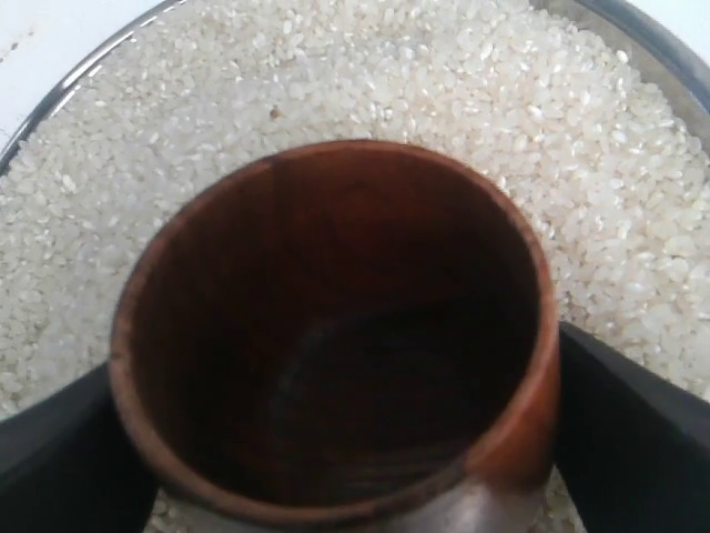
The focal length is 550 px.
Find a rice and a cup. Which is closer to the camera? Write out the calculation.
Rice: pixel (499, 86), depth ≈ 14.9 cm
Cup: pixel (334, 361), depth ≈ 12.7 cm
Comparison: 12.7 < 14.9
Closer: cup
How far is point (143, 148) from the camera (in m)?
0.171
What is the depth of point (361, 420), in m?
0.121
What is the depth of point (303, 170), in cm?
10.5
